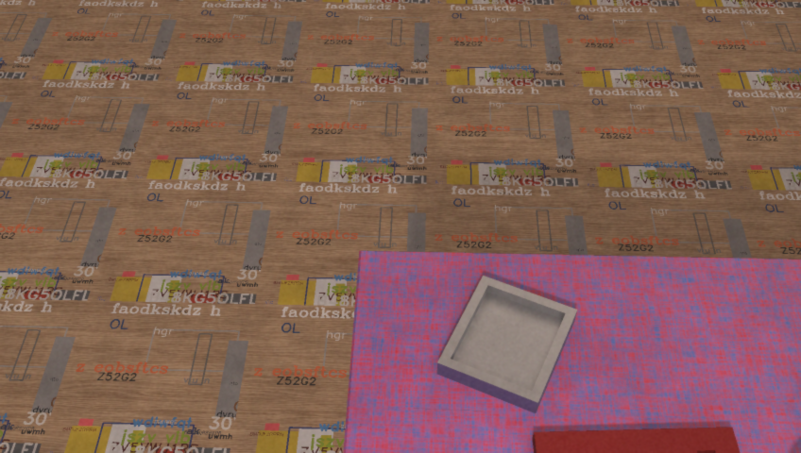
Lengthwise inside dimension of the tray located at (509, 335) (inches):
3.0
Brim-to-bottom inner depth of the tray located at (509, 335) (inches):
0.4
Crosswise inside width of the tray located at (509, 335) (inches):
2.6
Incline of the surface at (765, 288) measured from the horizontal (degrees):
0
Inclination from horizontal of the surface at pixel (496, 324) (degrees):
0
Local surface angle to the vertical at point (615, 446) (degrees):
90
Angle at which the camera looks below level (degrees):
49
